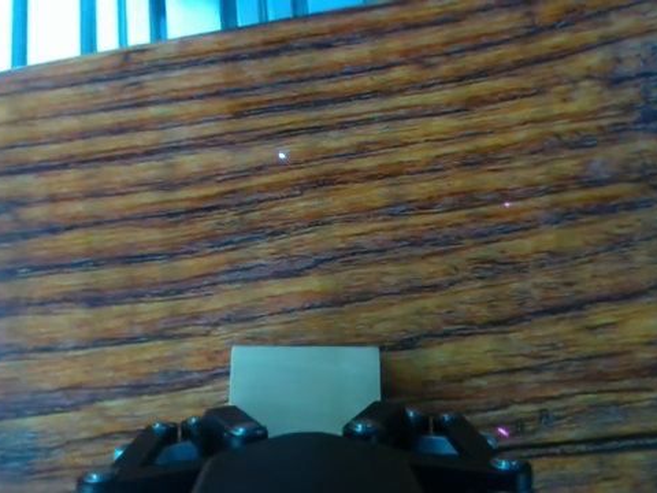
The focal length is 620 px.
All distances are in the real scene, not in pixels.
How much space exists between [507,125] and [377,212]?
8.2 cm

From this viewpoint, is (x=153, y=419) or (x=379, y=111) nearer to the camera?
(x=153, y=419)

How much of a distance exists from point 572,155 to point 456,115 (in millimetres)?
62

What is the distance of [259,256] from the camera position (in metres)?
0.316

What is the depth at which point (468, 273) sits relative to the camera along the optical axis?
311 mm

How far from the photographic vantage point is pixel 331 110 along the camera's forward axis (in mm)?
330

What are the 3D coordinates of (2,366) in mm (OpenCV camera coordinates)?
(-164, 60, 310)

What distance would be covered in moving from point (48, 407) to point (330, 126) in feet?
0.660

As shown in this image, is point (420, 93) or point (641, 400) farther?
point (420, 93)

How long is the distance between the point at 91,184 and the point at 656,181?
29.2cm

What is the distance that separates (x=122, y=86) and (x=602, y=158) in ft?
0.843

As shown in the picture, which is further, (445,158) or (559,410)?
(445,158)

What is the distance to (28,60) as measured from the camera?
34.2 centimetres

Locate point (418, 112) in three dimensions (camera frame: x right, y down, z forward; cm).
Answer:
(4.7, -7.1, 32.7)

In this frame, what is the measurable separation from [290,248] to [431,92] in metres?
0.112

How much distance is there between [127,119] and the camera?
1.092 feet

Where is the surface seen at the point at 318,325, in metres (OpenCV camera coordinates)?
(-0.005, 0.039, 0.309)

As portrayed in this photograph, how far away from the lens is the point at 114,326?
31.2cm

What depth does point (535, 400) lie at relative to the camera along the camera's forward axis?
0.299 m

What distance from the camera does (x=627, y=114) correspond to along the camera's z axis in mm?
324

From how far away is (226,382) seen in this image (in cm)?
27.8
